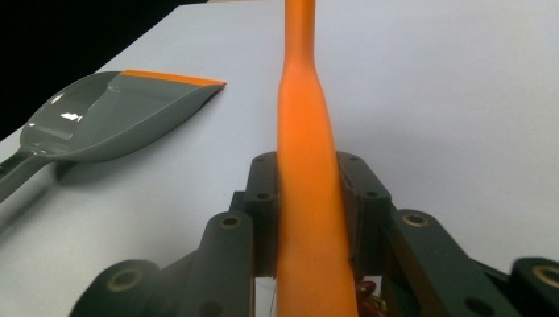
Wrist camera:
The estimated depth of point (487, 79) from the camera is 18.9 cm.
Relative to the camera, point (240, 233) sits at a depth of 6.6 cm.
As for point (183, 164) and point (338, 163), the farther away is point (183, 164).
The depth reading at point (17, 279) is 19.6 cm.
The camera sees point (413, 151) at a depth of 17.0 cm.
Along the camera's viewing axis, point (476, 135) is 16.4 cm out.
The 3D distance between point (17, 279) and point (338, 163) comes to 23.7 cm.
